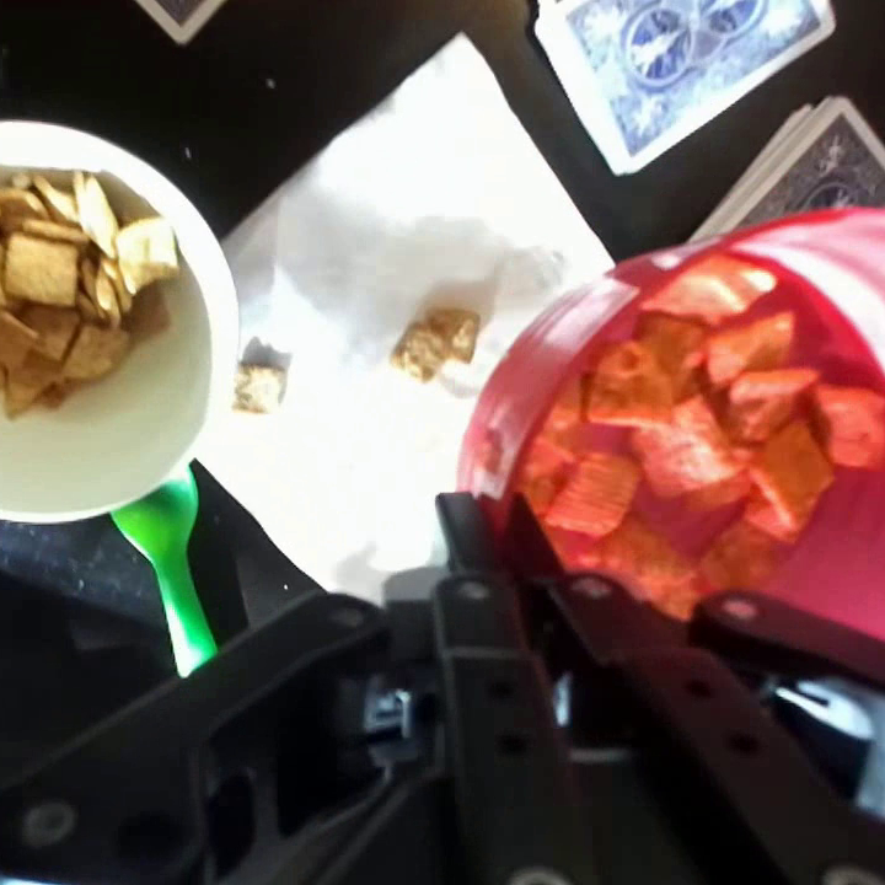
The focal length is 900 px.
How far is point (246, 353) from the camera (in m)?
0.329
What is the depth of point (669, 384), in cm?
19.0
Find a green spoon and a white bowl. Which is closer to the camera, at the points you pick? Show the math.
Green spoon: pixel (155, 520), depth ~ 34.0 cm
White bowl: pixel (68, 462), depth ~ 29.2 cm
Comparison: 29.2 < 34.0
Closer to the camera: white bowl
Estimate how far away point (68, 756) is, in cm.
9.4
